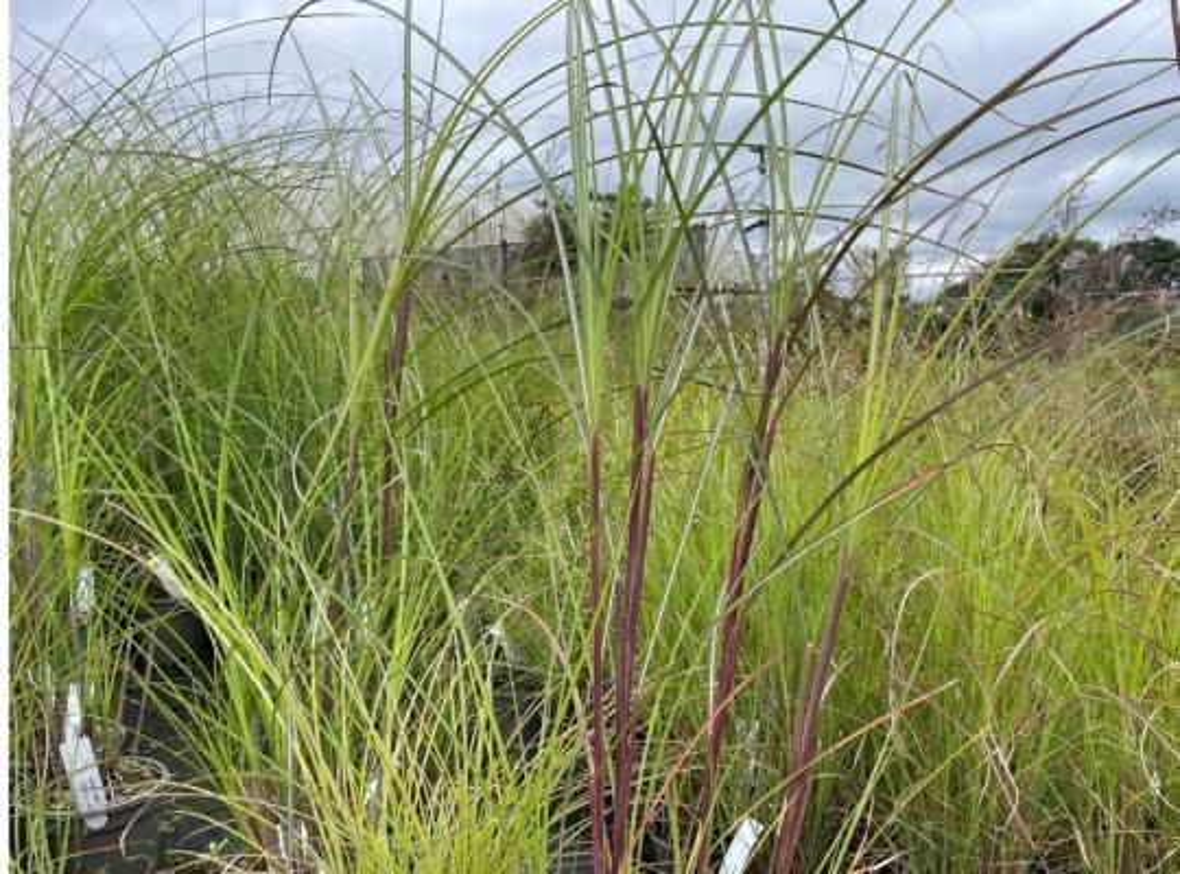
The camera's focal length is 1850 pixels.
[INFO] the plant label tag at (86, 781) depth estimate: 228 cm
